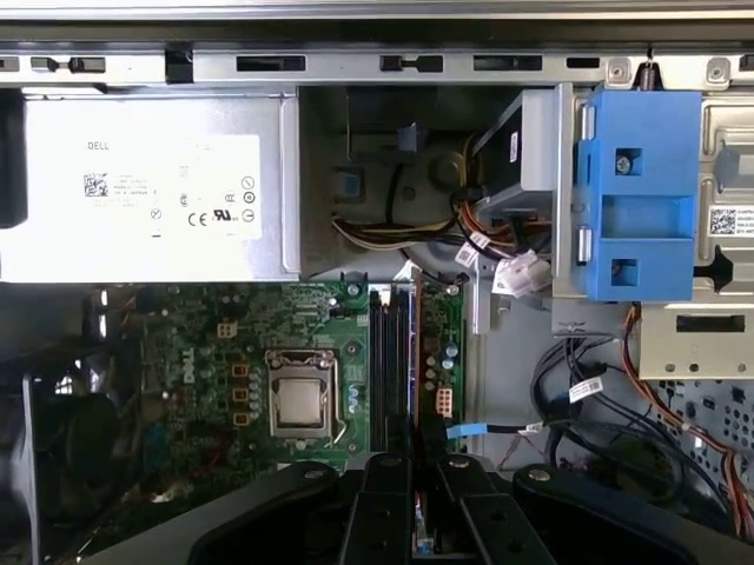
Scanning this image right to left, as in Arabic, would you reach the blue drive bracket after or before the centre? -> before
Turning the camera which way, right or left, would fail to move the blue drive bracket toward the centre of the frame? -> left
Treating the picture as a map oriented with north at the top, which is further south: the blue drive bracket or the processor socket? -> the processor socket
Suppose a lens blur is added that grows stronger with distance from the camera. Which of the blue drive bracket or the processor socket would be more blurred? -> the processor socket
